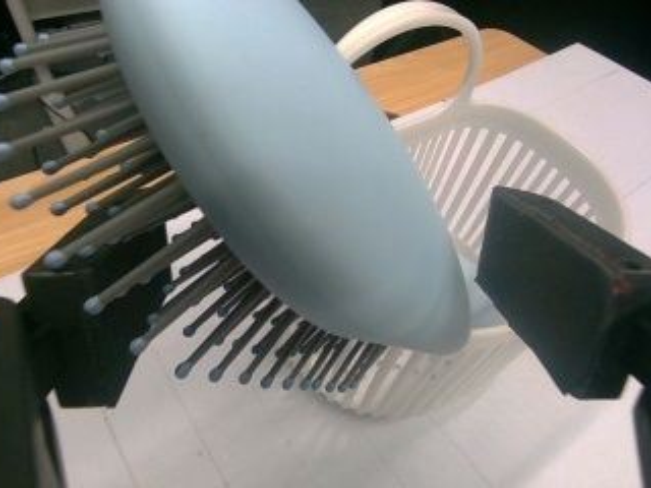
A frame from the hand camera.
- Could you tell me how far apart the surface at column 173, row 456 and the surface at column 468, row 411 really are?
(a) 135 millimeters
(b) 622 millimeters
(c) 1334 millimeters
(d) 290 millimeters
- a
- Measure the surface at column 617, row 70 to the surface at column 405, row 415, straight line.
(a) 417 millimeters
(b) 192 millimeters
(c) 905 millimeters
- a
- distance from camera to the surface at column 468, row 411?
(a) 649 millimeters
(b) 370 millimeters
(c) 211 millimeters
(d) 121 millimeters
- c
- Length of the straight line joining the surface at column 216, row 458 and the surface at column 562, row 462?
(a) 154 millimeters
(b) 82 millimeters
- a
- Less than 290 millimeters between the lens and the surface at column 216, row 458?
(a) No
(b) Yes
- b
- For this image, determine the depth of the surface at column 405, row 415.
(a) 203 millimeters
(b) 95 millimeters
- a
